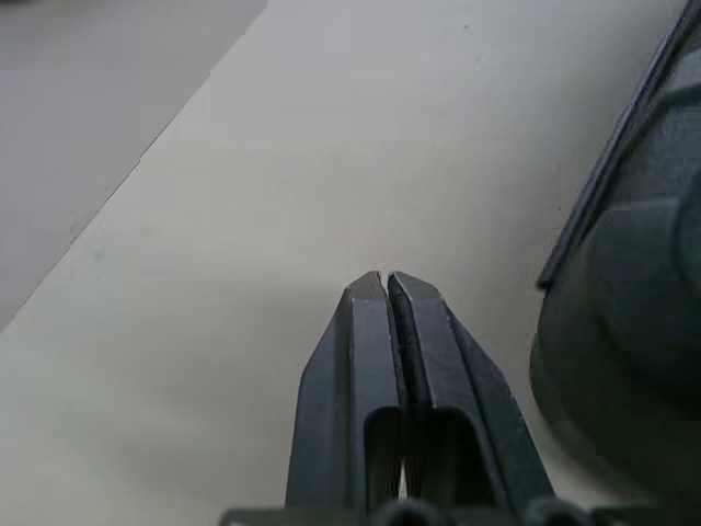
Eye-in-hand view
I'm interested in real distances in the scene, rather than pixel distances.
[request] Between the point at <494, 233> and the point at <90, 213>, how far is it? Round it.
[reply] approx 15 centimeters
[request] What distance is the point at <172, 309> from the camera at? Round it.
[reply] The camera is 14 centimeters from the point at <172, 309>.
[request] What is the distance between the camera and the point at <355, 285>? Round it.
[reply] About 8 centimeters from the camera.
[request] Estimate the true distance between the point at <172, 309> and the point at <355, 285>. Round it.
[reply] Just about 8 centimeters.
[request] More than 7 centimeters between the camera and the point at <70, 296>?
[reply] Yes.
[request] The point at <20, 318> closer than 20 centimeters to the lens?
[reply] Yes.
